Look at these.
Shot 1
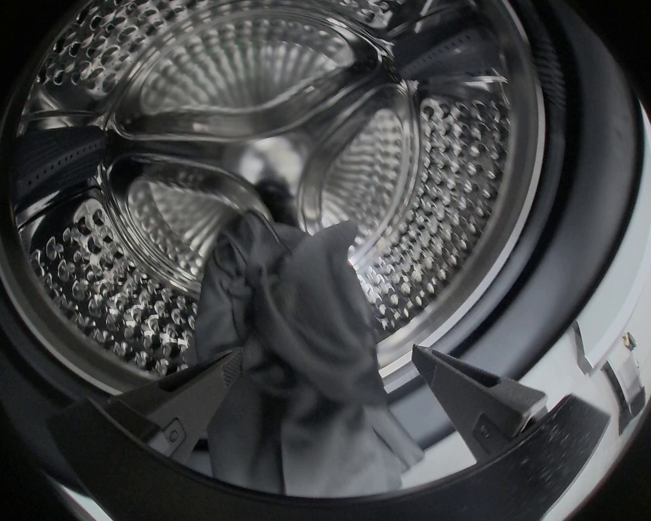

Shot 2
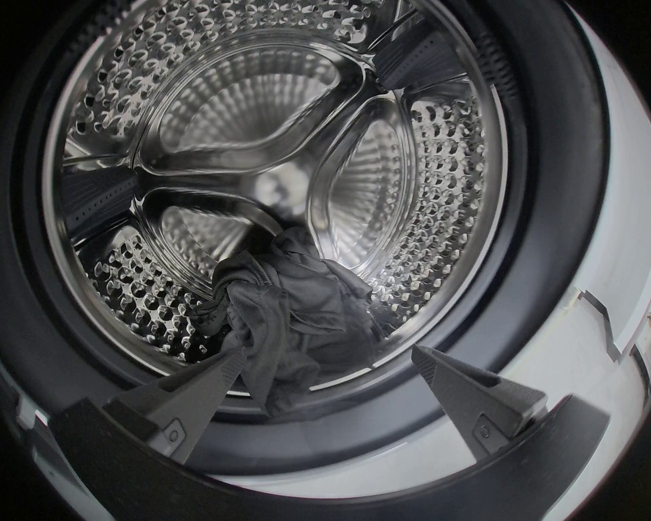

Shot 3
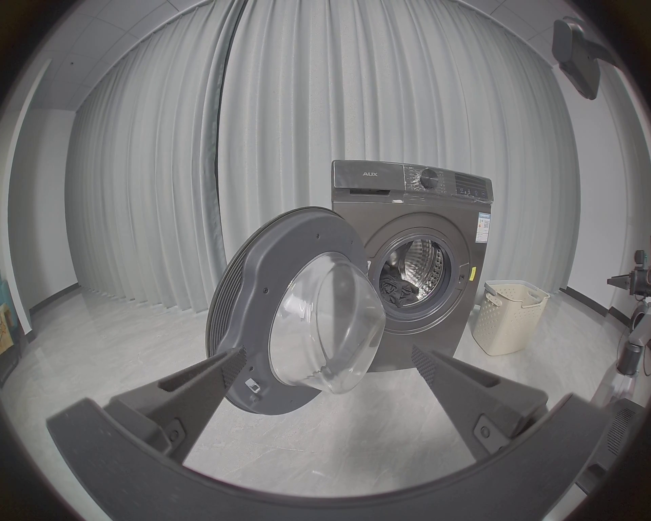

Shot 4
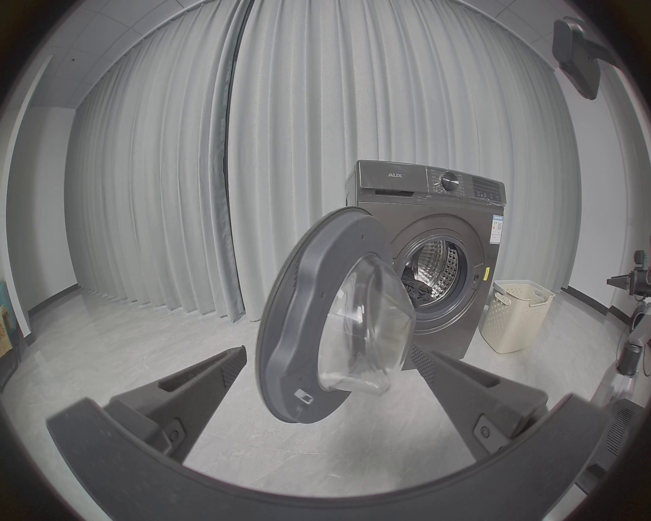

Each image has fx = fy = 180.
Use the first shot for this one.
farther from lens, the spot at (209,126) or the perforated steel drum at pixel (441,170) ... the perforated steel drum at pixel (441,170)
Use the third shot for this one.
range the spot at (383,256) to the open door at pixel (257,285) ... 16.9 in
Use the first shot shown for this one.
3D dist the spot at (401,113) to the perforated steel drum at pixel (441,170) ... 4.3 in
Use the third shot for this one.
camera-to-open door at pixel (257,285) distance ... 8.5 in
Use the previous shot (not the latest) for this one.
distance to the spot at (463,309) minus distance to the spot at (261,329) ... 14.3 in
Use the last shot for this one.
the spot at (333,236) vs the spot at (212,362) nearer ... the spot at (212,362)
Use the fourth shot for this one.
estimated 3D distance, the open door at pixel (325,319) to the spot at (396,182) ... 17.0 in
